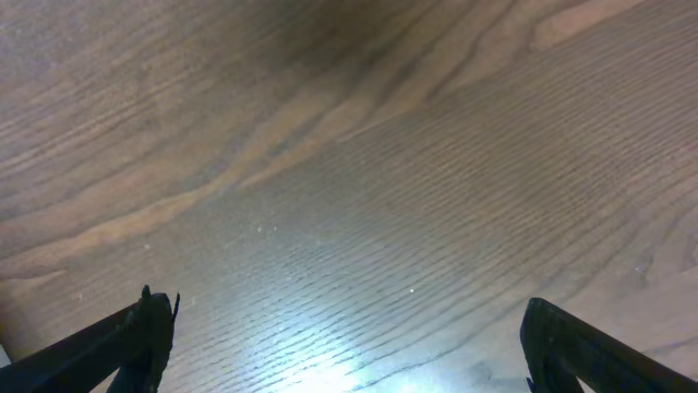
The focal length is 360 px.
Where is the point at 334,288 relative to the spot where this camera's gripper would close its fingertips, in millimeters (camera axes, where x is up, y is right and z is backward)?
(-31, -8, -154)

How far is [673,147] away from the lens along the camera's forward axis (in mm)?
240

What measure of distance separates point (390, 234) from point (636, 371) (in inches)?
7.33

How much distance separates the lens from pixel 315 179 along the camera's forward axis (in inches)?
9.63

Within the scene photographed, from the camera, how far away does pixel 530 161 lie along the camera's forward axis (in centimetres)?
24.2

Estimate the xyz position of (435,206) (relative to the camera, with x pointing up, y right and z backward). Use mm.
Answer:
(-8, 62, -245)

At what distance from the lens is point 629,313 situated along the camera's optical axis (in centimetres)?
24.7

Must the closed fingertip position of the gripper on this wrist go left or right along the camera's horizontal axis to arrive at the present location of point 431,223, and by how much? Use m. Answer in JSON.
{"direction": "right", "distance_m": 0.059}

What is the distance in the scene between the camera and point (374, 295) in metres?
0.249

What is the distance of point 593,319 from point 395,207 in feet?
0.531

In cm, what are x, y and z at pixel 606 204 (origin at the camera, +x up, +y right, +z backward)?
(-0.7, 18.1, -24.3)

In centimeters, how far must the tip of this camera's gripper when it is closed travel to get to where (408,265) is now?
15.9

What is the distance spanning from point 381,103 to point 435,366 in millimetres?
189

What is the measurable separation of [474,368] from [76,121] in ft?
1.084

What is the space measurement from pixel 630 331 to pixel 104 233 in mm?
380

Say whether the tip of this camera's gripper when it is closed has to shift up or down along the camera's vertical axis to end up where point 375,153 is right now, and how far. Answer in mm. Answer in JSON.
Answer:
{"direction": "up", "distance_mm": 63}

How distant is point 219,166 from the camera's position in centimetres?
24.5

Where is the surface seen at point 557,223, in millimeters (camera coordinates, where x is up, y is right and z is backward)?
(-20, 147, -244)

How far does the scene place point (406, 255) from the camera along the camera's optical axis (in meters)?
0.247

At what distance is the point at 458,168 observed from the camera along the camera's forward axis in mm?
243

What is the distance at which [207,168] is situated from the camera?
24.5cm

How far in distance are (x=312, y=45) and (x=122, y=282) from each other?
214 millimetres
